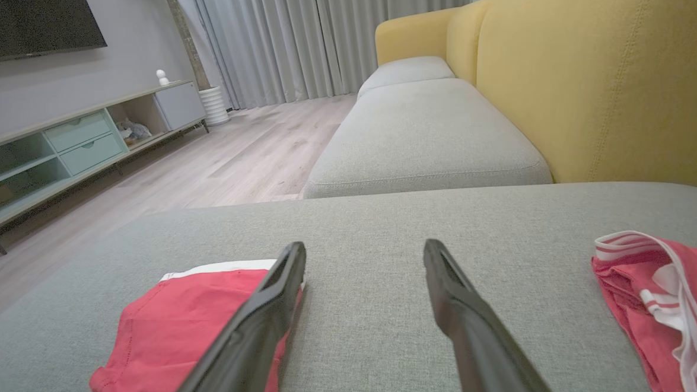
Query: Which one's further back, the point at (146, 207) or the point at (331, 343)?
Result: The point at (146, 207).
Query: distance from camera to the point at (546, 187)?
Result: Around 44.4 cm.
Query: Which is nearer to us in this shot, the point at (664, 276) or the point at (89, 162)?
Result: The point at (664, 276).
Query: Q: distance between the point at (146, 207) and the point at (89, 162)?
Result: Around 67.4 cm.
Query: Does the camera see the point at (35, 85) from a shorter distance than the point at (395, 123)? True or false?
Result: False.
